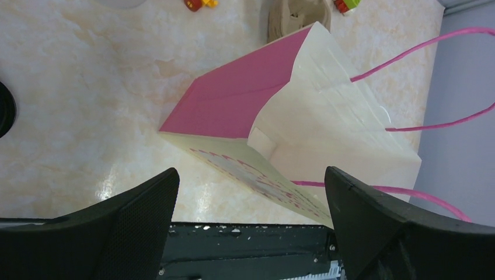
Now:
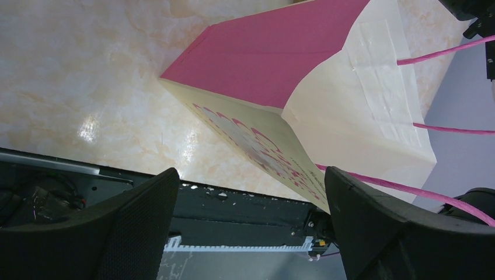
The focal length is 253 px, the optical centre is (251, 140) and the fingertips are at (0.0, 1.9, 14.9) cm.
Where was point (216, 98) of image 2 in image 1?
[203, 140]
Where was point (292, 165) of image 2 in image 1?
[281, 187]
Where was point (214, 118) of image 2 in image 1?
[210, 158]
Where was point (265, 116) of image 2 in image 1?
[239, 147]
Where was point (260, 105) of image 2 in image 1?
[232, 139]
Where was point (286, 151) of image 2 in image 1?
[268, 174]
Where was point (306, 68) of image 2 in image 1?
[264, 101]
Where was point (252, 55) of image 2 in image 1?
[227, 98]
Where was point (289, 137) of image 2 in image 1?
[262, 161]
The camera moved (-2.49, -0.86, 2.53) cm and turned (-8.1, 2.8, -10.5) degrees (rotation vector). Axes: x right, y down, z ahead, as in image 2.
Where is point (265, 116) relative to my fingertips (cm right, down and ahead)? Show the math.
Match in image 1: (239, 147)
Lens distortion: small
With the camera's turn undone = (239, 147) rotated by (8.1, -2.8, 10.5) degrees = (229, 108)
Shift in x = 229 - 265 = -36 px
Pixels from centre = 229 - 251 = -22 px
Depth = (focal length * move right - pixels from centre * move ahead) / shift = (253 * (-2.49) - (-22) * 2.53) / (-36) = (-629.97 - (-55.66)) / (-36) = -574.31 / (-36) = 16.0 cm
Right of the camera = (x - centre x) * depth / focal length = (265 - 251) * 16.0 / 253 = 0.9 cm
Down from the camera = (y - centre y) * depth / focal length = (116 - 140) * 16.0 / 253 = -1.5 cm
Offset = (right, down, depth) - fingertips = (0.9, -1.5, 16.0) - (0.0, 1.9, 14.9) = (0.9, -3.4, 1.1) cm
Between the fingers? no
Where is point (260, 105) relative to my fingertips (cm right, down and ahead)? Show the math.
Match in image 1: (232, 139)
Lens distortion: small
With the camera's turn undone = (232, 139) rotated by (8.1, -2.8, 10.5) degrees = (223, 98)
Shift in x = 223 - 260 = -37 px
Pixels from centre = 223 - 251 = -28 px
Depth = (focal length * move right - pixels from centre * move ahead) / shift = (253 * (-2.49) - (-28) * 2.53) / (-37) = (-629.97 - (-70.84)) / (-37) = -559.13 / (-37) = 15.1 cm
Right of the camera = (x - centre x) * depth / focal length = (260 - 251) * 15.1 / 253 = 0.5 cm
Down from the camera = (y - centre y) * depth / focal length = (105 - 140) * 15.1 / 253 = -2.1 cm
Offset = (right, down, depth) - fingertips = (0.5, -2.1, 15.1) - (0.0, 1.9, 14.9) = (0.5, -4.0, 0.2) cm
Between the fingers? no
